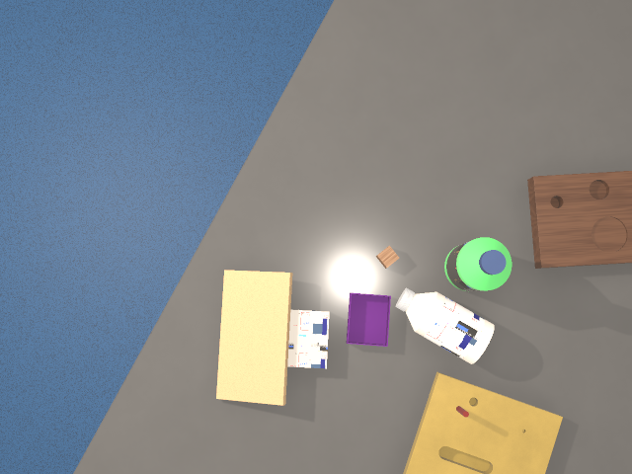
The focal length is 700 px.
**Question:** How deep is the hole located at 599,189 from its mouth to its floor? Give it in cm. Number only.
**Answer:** 1.0

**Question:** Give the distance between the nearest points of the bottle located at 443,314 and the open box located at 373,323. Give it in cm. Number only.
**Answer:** 0.7

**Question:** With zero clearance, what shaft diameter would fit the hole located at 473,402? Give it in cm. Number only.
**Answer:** 1.2

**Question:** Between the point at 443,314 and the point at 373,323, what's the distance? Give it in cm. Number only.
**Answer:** 10.7

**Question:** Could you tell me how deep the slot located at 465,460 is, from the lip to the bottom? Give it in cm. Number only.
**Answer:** 1.8

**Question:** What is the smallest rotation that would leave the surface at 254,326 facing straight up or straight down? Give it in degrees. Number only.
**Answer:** 18

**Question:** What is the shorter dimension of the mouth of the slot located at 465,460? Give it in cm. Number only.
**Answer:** 1.8

